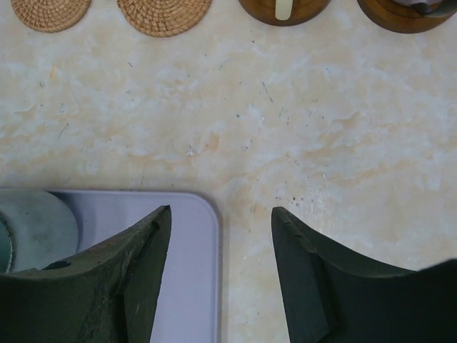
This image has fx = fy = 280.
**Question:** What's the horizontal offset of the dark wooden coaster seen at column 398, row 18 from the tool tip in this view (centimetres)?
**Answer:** 17.3 centimetres right

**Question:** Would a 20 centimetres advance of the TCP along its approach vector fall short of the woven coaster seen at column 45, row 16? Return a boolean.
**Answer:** true

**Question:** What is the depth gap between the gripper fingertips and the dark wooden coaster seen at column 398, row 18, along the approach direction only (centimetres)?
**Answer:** ~21.2 centimetres

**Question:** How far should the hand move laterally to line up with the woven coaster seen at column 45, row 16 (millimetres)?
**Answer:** 202 millimetres left

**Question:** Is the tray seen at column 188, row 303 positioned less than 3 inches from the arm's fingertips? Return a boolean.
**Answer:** false

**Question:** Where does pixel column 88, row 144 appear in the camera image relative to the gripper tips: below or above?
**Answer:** above

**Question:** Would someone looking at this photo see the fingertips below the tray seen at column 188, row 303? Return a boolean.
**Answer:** false

